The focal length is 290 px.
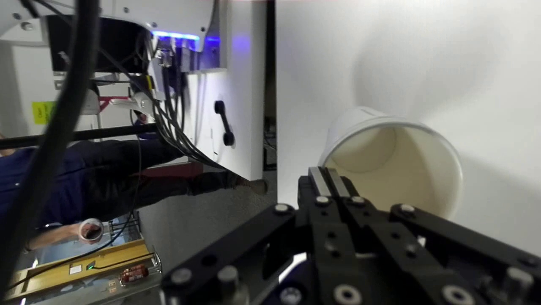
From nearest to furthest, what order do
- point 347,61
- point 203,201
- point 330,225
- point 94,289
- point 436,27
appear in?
point 330,225, point 436,27, point 347,61, point 203,201, point 94,289

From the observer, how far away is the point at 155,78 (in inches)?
23.84

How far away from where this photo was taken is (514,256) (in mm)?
92

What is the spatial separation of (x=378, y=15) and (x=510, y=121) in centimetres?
13.3

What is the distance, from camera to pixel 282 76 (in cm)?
37.6

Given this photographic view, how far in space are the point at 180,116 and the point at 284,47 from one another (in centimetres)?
41.6

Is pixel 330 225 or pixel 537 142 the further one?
pixel 537 142

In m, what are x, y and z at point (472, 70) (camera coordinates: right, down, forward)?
(0.138, -0.055, 0.193)

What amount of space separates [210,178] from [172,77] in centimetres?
135.5

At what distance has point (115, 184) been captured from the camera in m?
1.522

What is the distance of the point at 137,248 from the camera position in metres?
5.673

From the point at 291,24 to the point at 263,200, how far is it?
161.6 cm

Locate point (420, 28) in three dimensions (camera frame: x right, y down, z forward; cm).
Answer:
(11.7, -9.4, 22.0)

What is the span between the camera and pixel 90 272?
5257 millimetres

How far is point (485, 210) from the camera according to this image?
195 millimetres

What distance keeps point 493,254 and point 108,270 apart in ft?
20.757

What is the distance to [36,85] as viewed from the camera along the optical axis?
3541 mm

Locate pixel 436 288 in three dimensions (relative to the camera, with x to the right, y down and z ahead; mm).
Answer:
(42, 34, 72)

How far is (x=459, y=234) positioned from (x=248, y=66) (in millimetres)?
356

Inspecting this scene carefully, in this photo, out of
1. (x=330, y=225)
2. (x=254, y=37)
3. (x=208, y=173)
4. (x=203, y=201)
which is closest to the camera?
(x=330, y=225)

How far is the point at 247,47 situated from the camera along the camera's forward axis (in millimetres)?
409

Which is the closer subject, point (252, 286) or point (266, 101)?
point (252, 286)

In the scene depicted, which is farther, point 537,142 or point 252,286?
point 537,142
